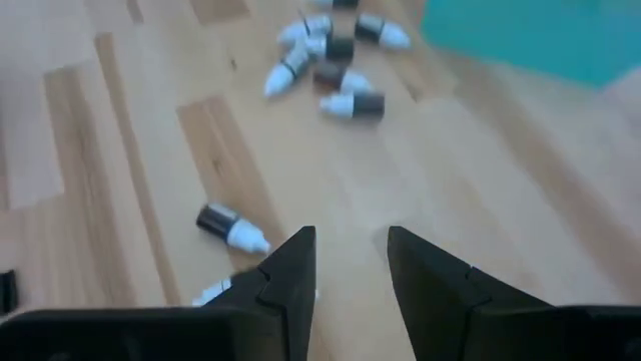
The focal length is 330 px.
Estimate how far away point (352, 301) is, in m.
0.202
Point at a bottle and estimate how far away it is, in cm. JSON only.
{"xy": [218, 220], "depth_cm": 20.1}
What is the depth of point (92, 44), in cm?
27.3
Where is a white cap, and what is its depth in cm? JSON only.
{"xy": [245, 237], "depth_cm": 19.9}
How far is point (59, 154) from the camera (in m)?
0.232
